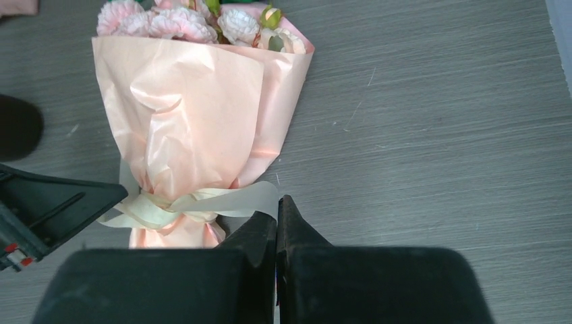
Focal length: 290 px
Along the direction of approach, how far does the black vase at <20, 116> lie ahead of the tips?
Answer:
224 millimetres
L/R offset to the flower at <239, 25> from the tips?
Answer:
48 millimetres left
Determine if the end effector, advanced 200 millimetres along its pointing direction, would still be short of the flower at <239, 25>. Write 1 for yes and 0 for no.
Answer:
1
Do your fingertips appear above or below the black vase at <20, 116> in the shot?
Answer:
below
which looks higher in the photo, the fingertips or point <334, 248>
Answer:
the fingertips
